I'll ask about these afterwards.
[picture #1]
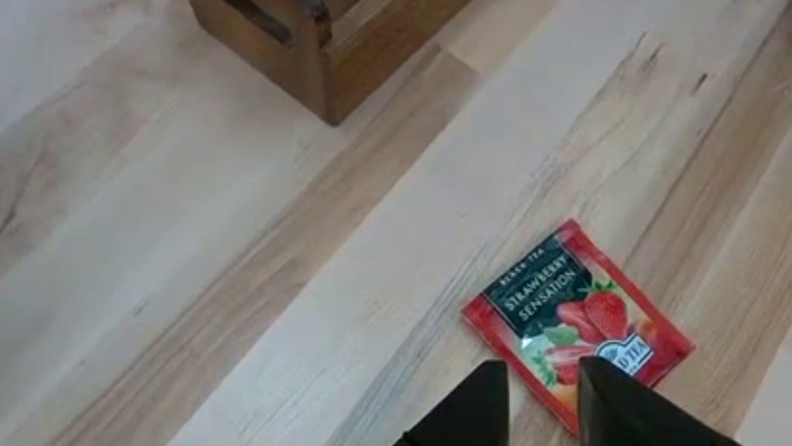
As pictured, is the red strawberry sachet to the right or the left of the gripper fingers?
Right.
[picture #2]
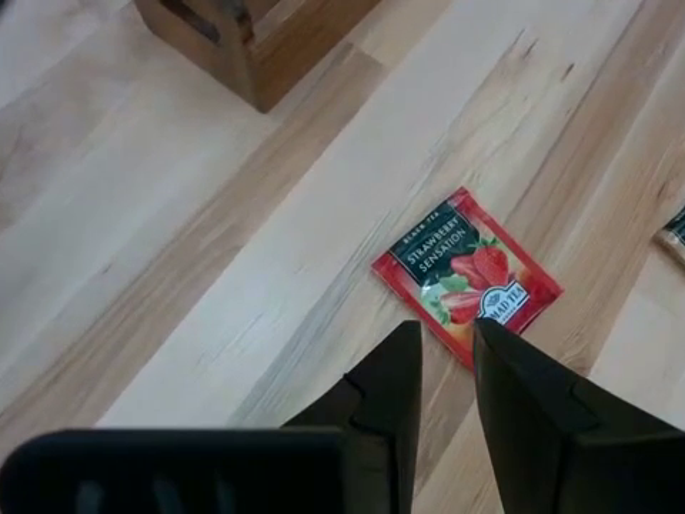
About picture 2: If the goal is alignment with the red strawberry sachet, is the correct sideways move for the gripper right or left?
Right.
